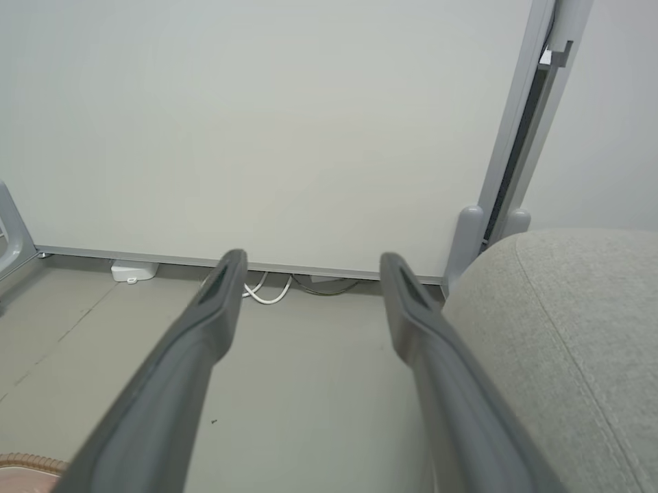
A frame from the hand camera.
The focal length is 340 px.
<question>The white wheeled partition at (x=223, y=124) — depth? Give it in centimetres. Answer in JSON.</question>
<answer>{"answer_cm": 55.8}</answer>
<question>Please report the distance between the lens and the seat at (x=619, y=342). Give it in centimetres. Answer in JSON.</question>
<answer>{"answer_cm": 20.5}</answer>
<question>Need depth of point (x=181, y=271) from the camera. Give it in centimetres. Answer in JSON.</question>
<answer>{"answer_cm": 80.2}</answer>
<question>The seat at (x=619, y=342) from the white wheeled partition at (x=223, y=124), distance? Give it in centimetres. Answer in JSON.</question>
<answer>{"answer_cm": 56.8}</answer>
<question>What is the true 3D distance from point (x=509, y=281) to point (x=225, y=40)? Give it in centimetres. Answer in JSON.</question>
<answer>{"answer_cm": 49.9}</answer>
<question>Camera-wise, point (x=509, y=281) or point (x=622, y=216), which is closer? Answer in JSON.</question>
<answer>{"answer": "point (x=509, y=281)"}</answer>
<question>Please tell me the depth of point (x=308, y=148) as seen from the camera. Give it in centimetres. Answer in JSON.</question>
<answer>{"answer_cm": 57.0}</answer>
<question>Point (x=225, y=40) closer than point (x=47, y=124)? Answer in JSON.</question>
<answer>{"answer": true}</answer>
